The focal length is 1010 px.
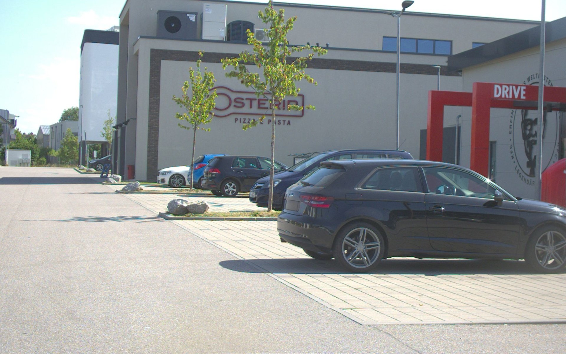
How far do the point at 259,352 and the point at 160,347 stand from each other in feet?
2.67

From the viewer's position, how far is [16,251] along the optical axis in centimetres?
1544

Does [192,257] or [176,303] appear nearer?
[176,303]

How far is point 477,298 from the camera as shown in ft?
35.6

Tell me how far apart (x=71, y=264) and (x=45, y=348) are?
5.91 m

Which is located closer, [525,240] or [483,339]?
[483,339]

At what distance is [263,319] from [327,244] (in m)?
3.44

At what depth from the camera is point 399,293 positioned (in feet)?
36.2

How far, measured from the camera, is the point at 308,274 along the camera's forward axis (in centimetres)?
1253

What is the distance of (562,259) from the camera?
13079 millimetres

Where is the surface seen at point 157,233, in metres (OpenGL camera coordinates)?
(-2.26, -1.08, -18.41)

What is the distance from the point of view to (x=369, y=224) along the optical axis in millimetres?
12703

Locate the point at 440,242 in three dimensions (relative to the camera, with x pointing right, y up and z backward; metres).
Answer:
(2.00, -0.86, -12.68)

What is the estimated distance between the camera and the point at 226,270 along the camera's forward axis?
41.9ft

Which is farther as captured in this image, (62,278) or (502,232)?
(502,232)

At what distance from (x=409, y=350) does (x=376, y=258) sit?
4.85m

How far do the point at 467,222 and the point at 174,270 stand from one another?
3751mm

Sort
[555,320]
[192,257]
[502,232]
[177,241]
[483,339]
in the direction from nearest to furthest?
1. [483,339]
2. [555,320]
3. [502,232]
4. [192,257]
5. [177,241]

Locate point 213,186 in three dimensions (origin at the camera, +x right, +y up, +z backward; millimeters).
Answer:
(-2364, -463, -35351)

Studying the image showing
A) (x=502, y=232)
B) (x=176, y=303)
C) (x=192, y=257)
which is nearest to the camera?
(x=176, y=303)

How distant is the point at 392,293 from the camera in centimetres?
1102

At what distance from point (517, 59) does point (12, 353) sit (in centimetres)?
3101

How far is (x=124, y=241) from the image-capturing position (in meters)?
17.0
